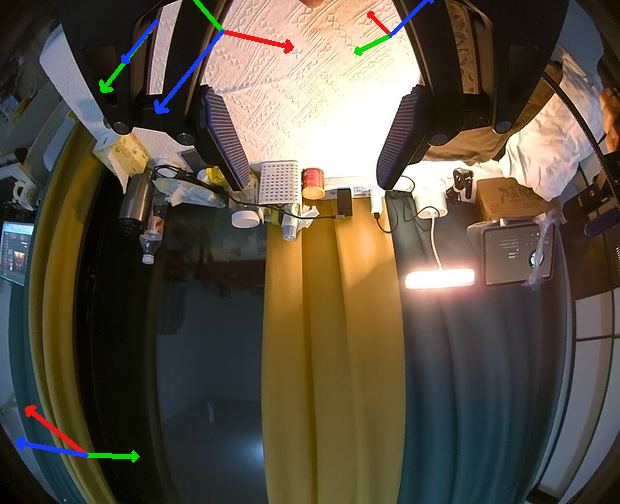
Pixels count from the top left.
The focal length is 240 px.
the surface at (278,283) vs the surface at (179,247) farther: surface at (179,247)
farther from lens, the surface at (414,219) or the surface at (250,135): surface at (414,219)
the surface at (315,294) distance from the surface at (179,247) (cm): 59.7
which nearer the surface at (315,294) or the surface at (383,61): surface at (383,61)
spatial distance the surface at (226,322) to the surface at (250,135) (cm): 60.5
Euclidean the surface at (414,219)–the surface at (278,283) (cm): 42.0
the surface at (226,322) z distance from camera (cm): 76.0
